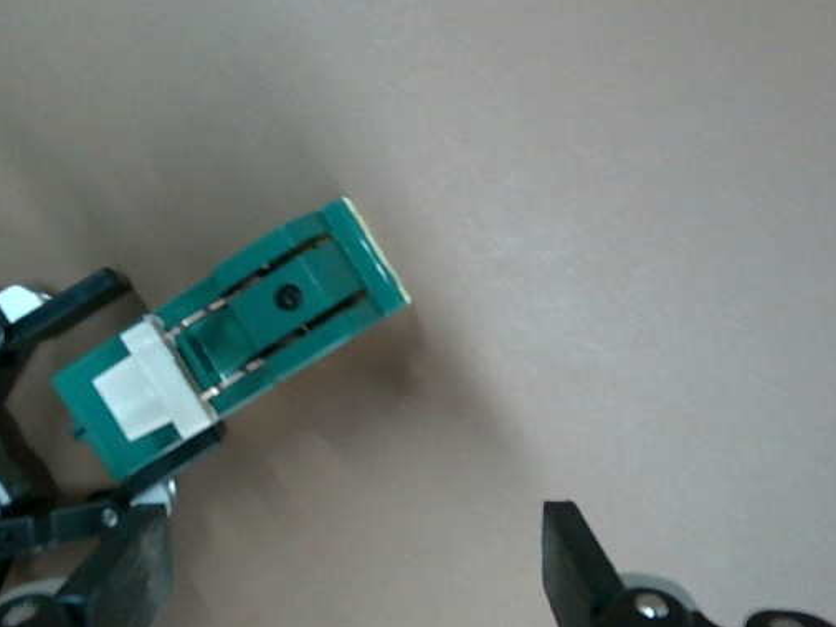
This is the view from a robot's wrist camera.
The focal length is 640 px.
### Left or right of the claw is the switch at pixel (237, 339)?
The answer is left.

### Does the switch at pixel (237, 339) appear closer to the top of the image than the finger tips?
Yes.

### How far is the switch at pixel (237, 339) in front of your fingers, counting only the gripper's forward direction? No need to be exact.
The switch at pixel (237, 339): 2 inches.

